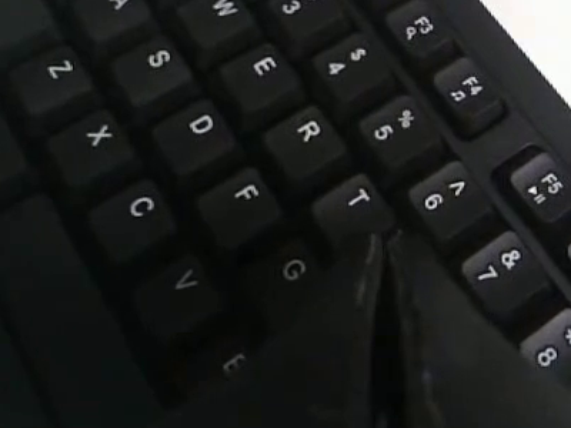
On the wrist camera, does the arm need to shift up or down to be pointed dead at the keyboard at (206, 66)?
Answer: up
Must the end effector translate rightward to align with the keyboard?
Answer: no
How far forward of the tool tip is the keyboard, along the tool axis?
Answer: approx. 5 cm
